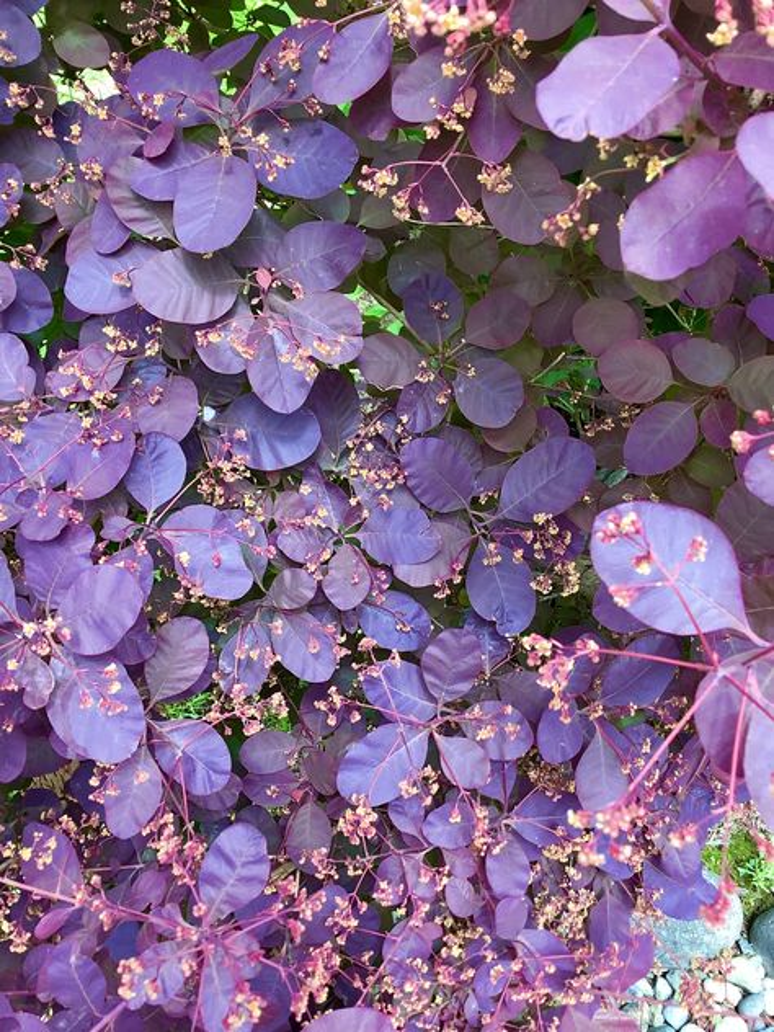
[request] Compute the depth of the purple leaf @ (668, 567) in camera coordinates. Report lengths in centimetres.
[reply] 41.9
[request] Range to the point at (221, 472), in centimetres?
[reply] 53.5
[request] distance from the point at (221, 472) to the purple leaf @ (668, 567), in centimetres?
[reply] 21.3
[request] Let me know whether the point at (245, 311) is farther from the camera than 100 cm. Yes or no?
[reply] no
